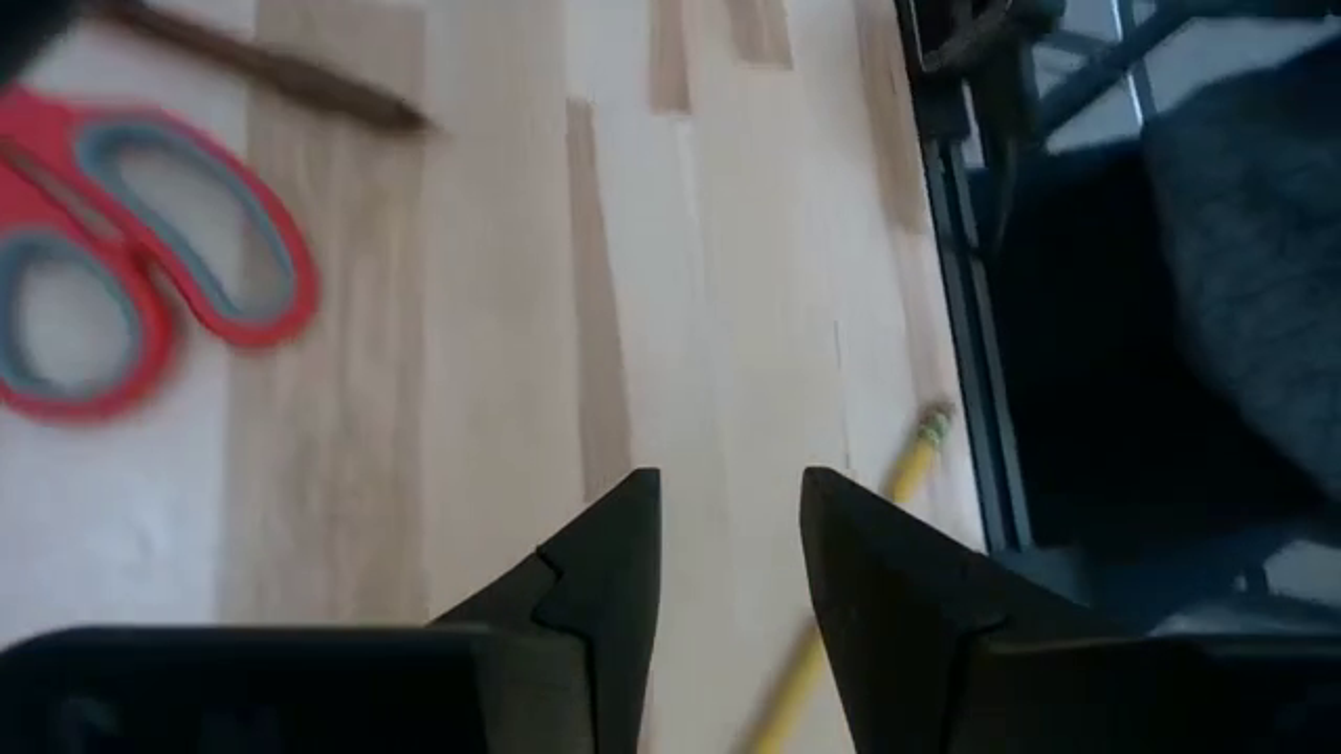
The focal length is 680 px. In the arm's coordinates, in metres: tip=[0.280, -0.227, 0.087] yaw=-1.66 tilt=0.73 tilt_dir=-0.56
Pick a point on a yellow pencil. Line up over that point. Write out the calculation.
Yellow pencil: pixel (795, 690)
Where the gripper would land: (590, 538)
Offset right in the image ≈ 0.063 m
Offset up in the image ≈ -0.043 m
Image right, in the arm's axes = (cos(yaw), sin(yaw)) = (cos(-1.66), sin(-1.66)) = (-0.089, -0.996)
Image up, in the arm's axes = (-sin(yaw), cos(yaw)) = (0.996, -0.089)
Move = offset right × image right + offset up × image up = 0.063 × (-0.089, -0.996) + (-0.043) × (0.996, -0.089) = (-0.048, -0.059) m
Goal = tip + move = (0.280, -0.227) + (-0.048, -0.059) = (0.232, -0.286) m
Length of the move = √((-0.048)² + (-0.059)²) = 0.076 m
Lined up already (within 0.02 m)? 0.076 ≥ 0.02, so no
